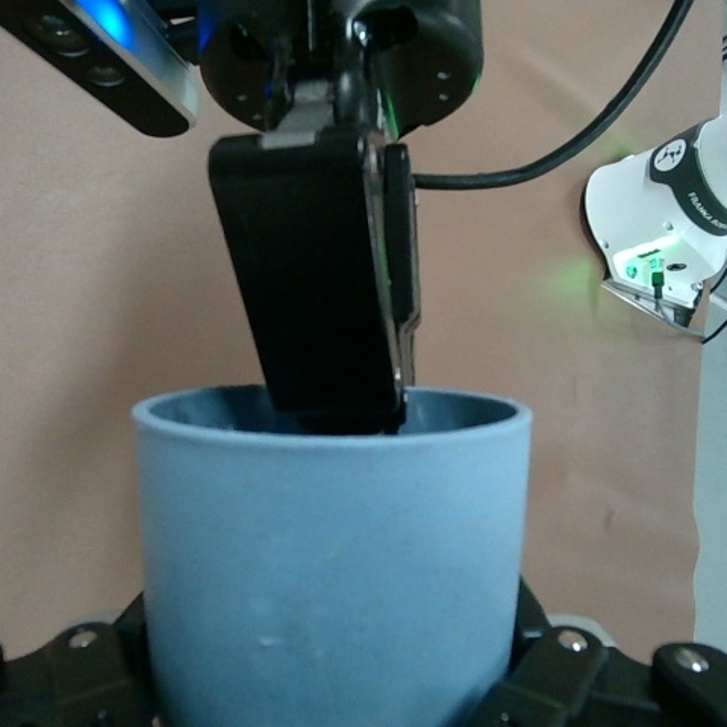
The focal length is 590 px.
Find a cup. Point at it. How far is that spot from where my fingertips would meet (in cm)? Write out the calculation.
Where the fingertips would meet: pixel (343, 592), depth ≈ 16.4 cm
Cup: pixel (333, 576), depth ≈ 8.6 cm
Ahead = object depth - fingertip depth = 8.6 - 16.4 = -7.8 cm
Right of the fingertips ≈ 0.3 cm
Down from the fingertips ≈ -3.2 cm
Distance = √(ahead² + right² + down²) = √((-7.8)² + 0.3² + (-3.2)²) = 8.4 cm
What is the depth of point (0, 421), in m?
0.394
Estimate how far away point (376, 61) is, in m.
0.147
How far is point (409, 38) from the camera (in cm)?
14.7
